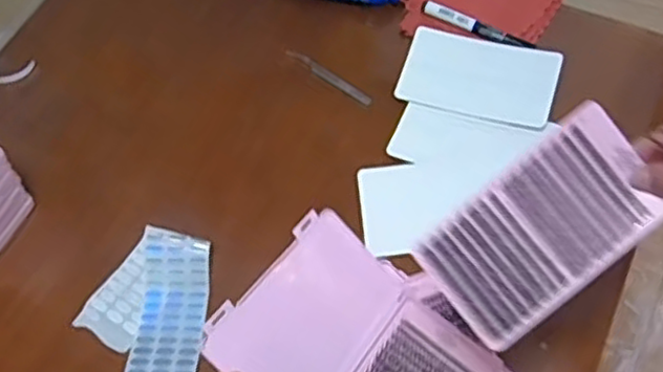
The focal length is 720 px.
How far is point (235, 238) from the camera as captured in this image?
78.5 centimetres

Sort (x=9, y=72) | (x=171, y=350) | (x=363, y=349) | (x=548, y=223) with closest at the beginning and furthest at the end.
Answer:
1. (x=548, y=223)
2. (x=363, y=349)
3. (x=171, y=350)
4. (x=9, y=72)

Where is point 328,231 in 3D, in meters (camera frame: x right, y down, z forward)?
(-0.002, 0.042, 0.675)

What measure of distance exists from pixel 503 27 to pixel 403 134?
200 millimetres

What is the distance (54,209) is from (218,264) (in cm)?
20.4

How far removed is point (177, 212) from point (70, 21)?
1.089 ft

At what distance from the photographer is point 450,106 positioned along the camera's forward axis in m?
0.817

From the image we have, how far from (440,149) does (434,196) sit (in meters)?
0.055

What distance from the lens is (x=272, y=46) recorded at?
35.30 inches

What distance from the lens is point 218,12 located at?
920 mm

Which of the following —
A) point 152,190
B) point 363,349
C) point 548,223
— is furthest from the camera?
point 152,190

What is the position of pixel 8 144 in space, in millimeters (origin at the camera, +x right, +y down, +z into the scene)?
(-378, -50, 868)

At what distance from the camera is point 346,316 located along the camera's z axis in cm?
65.6

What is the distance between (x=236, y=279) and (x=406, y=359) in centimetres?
20.8

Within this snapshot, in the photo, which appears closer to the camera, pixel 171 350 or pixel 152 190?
pixel 171 350

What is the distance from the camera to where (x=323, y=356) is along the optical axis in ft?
2.070

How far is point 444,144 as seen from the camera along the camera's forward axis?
2.617 feet

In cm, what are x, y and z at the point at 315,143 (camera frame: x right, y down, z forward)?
(-1.8, -4.9, 81.9)

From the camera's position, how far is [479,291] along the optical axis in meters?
0.534

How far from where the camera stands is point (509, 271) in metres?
0.531

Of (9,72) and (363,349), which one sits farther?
(9,72)

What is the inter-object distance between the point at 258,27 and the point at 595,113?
510 millimetres

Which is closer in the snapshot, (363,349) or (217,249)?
(363,349)
